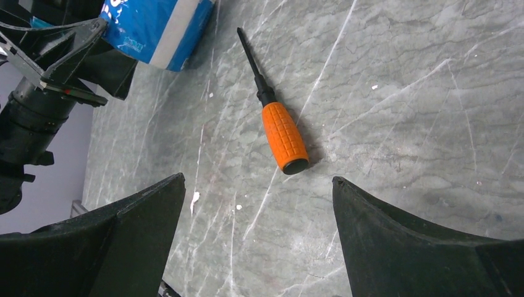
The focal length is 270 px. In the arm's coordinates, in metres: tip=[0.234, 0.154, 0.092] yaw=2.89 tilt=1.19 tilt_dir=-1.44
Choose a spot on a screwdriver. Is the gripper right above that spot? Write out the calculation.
Screwdriver: pixel (284, 139)
Spot straight below the gripper: (333, 184)
Gap right in the picture ≈ -0.026 m
Gap up in the picture ≈ 0.035 m
Picture right, in the arm's axes = (cos(yaw), sin(yaw)) = (cos(2.89), sin(2.89)) = (-0.969, 0.249)
Picture up, in the arm's axes = (-sin(yaw), cos(yaw)) = (-0.249, -0.969)
Move = gap right * picture right + gap up * picture up = -0.026 * (-0.969, 0.249) + 0.035 * (-0.249, -0.969) = (0.016, -0.040) m
Goal = tip + move = (0.234, 0.154) + (0.016, -0.040) = (0.250, 0.114) m
Length of the move = sqrt(0.016^2 + (-0.040)^2) = 0.043 m
Lined up (within 0.02 m)? 0.043 >= 0.02, so no
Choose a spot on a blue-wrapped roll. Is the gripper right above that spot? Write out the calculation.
Blue-wrapped roll: pixel (155, 30)
Spot straight below the gripper: (333, 184)
Gap right in the picture ≈ -0.165 m
Gap up in the picture ≈ 0.168 m
Picture right, in the arm's axes = (cos(yaw), sin(yaw)) = (cos(2.89), sin(2.89)) = (-0.969, 0.249)
Picture up, in the arm's axes = (-sin(yaw), cos(yaw)) = (-0.249, -0.969)
Move = gap right * picture right + gap up * picture up = -0.165 * (-0.969, 0.249) + 0.168 * (-0.249, -0.969) = (0.118, -0.204) m
Goal = tip + move = (0.234, 0.154) + (0.118, -0.204) = (0.352, -0.050) m
Length of the move = sqrt(0.118^2 + (-0.204)^2) = 0.236 m
Lined up (within 0.02 m)? 0.236 >= 0.02, so no
